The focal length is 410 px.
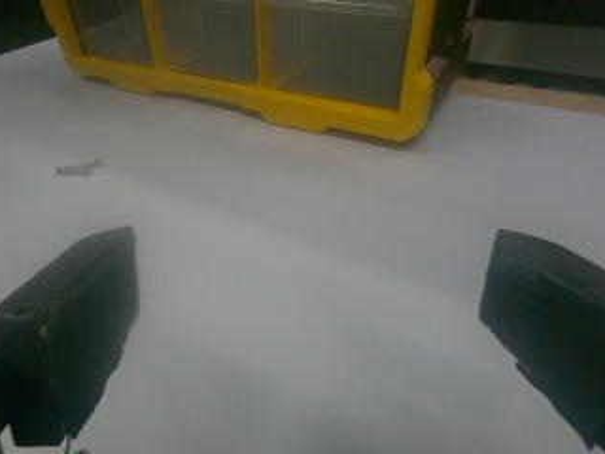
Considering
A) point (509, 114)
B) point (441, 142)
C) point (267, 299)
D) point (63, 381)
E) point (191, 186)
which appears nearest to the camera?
point (63, 381)

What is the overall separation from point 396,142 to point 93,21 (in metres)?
0.325

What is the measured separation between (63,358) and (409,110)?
0.274m

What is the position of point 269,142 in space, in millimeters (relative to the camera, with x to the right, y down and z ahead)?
(-27, -67, 325)

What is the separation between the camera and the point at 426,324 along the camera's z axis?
0.638 ft

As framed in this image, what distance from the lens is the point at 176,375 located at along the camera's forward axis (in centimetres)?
17.3

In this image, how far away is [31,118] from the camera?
37.2 cm

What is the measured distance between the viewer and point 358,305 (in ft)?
0.665

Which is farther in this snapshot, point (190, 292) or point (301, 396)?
point (190, 292)

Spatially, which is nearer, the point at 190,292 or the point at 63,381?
the point at 63,381

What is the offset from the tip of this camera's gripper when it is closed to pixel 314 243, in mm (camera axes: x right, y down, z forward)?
(7, 3, 124)

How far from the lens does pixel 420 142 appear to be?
32.2 centimetres

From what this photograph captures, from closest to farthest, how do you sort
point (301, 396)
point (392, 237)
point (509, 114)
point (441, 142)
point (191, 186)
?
point (301, 396)
point (392, 237)
point (191, 186)
point (441, 142)
point (509, 114)

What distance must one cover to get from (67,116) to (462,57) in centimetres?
36.5

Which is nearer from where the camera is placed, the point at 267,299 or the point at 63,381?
the point at 63,381

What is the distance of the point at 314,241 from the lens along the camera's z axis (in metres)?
0.238

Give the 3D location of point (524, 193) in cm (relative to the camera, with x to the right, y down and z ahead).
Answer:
(13.8, -2.1, 26.9)

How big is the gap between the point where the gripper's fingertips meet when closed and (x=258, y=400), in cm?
8.5

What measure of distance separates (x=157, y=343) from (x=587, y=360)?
165 millimetres

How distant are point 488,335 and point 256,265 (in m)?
0.116

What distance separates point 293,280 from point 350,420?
0.248 feet

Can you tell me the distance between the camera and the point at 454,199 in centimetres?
26.6

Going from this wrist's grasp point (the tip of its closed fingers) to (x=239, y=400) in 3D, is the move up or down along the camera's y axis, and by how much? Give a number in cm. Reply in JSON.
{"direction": "down", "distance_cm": 6.4}

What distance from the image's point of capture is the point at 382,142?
32.1 centimetres

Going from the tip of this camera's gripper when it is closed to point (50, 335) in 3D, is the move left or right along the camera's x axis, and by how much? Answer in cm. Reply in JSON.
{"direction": "left", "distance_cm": 3.6}

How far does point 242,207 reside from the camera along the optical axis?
0.263 metres

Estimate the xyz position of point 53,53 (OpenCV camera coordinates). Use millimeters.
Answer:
(-337, -235, 527)
